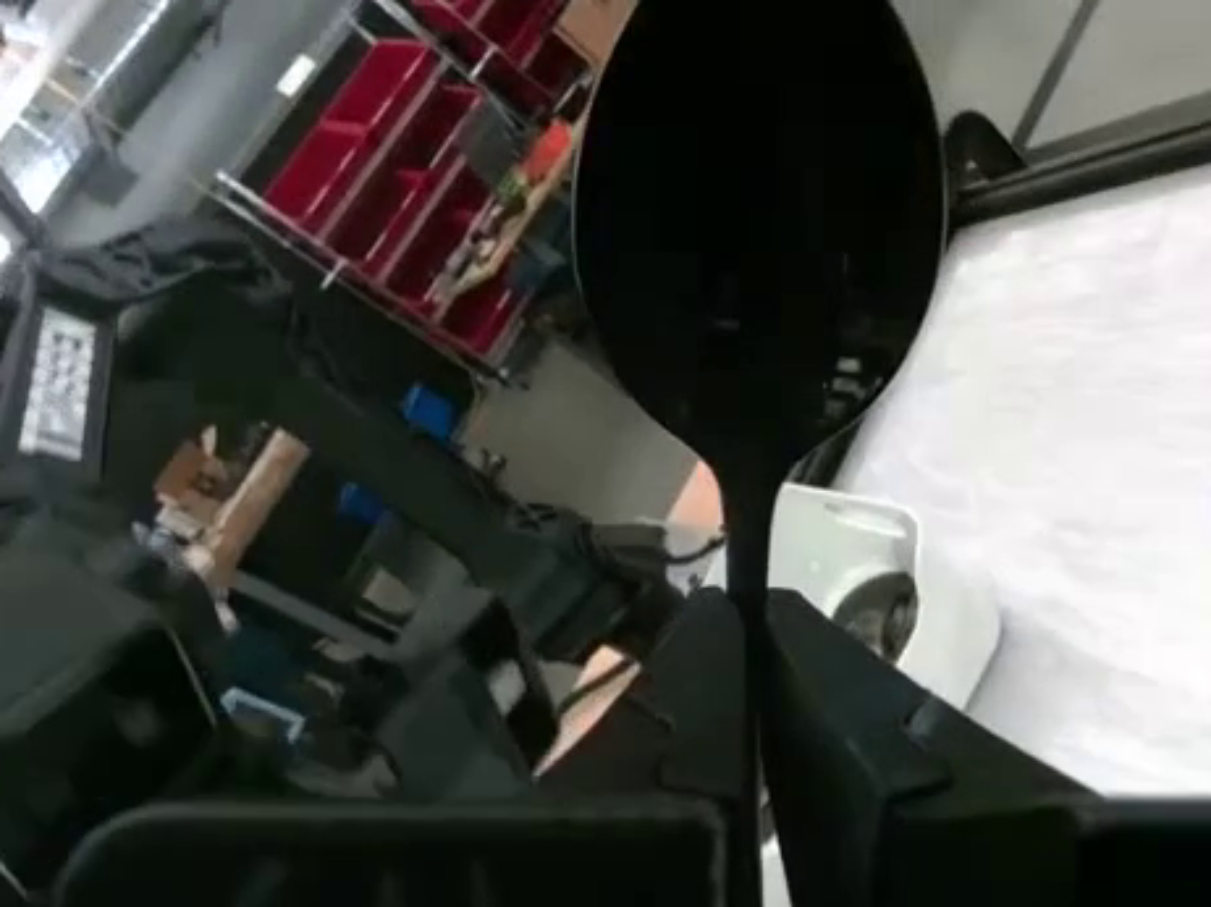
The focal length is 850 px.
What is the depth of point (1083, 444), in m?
0.43
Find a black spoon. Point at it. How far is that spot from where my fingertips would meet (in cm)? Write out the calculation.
Where the fingertips would meet: pixel (740, 619), depth ~ 10.9 cm
Black spoon: pixel (764, 179), depth ~ 10.8 cm
Forward = object depth - fingertip depth = 10.8 - 10.9 = -0.1 cm
Right of the fingertips ~ 0.3 cm
Down from the fingertips ~ -5.6 cm
Straight-line distance = sqrt(forward**2 + right**2 + down**2) = sqrt((-0.1)**2 + 0.3**2 + (-5.6)**2) = 5.6 cm
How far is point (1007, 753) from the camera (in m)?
0.06
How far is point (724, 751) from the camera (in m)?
0.06
